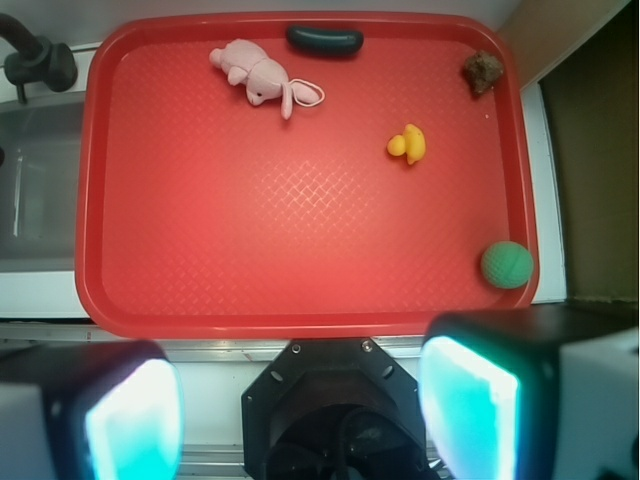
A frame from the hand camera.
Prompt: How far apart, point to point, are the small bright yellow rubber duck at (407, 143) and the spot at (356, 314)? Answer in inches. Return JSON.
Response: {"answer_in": 6.2}

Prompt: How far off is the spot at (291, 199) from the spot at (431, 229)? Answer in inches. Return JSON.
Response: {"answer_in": 5.2}

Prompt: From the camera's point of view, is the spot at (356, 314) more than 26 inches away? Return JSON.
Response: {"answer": false}

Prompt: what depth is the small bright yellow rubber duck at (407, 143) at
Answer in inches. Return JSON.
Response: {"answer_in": 11.1}

